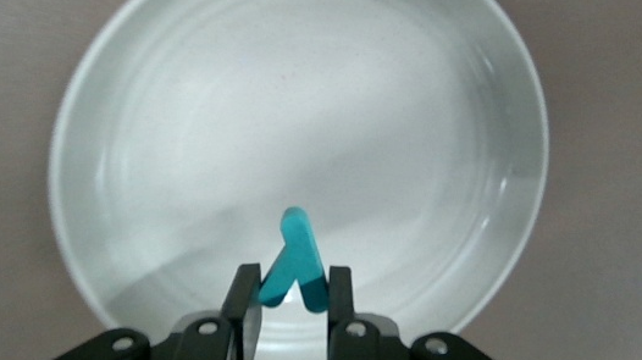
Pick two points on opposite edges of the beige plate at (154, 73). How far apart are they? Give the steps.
Actual size ≈ 19.2 cm
Opposite edges: (56, 132), (546, 134)
Apparent size = √((546 − 56)² + (134 − 132)²) = 490 px
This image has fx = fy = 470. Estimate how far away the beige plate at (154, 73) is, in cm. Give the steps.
Depth = focal length × actual size / apparent size = 470 × 19.2 / 490 = 18.4 cm
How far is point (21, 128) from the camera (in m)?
0.186
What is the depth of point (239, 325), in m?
0.126
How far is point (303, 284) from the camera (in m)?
0.154
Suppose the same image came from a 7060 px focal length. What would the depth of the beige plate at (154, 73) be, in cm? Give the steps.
Depth = focal length × actual size / apparent size = 7060 × 19.2 / 490 = 276.6 cm
